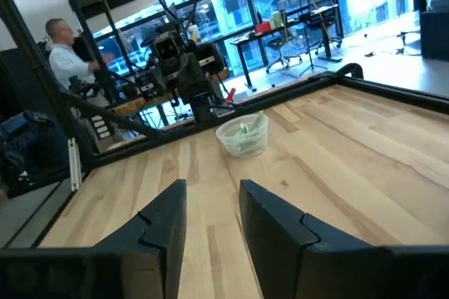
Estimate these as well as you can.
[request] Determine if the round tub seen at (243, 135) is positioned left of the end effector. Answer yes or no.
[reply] No.
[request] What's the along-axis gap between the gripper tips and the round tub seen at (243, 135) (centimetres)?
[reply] Looking down the gripper's axis, the fingertips are behind the round tub seen at (243, 135) by 37.2cm.
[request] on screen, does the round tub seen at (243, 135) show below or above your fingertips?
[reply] The round tub seen at (243, 135) appears above the fingertips in the image.
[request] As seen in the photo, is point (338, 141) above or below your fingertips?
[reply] In the photo, point (338, 141) is above the fingertips.
